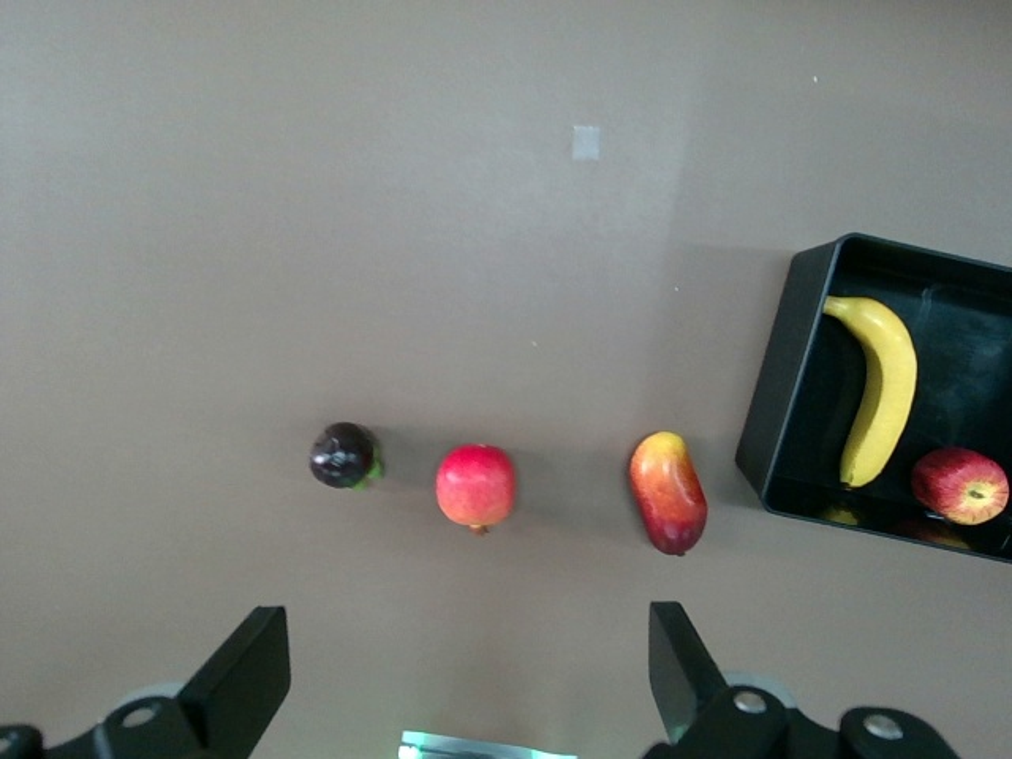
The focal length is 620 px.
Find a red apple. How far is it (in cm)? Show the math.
Position in the image: (965, 486)
Opposite edges: (943, 514), (978, 455)
Size in pixels = √((978 - 943)² + (514 - 455)²) = 69 px
True size ≈ 6.4 cm
Distance = focal length × true size / size in pixels = 620 × 6.4 / 69 = 57.5 cm
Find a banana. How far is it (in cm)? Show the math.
Position in the image: (879, 331)
Opposite edges: (866, 297), (883, 469)
Size in pixels = √((883 - 866)² + (469 - 297)²) = 173 px
True size ≈ 16.3 cm
Distance = focal length × true size / size in pixels = 620 × 16.3 / 173 = 58.4 cm
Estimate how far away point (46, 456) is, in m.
0.62
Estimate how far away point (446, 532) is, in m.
0.63
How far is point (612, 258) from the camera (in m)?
0.58
